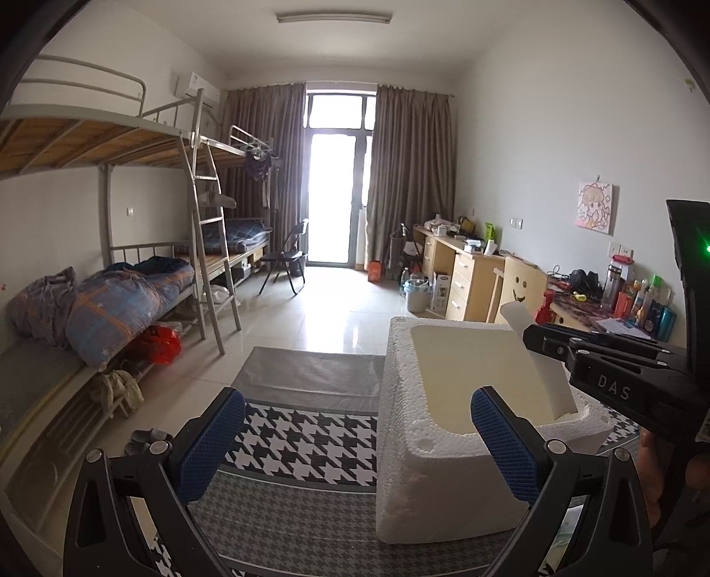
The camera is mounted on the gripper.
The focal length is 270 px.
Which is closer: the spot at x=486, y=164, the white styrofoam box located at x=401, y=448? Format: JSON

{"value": "white styrofoam box located at x=401, y=448"}

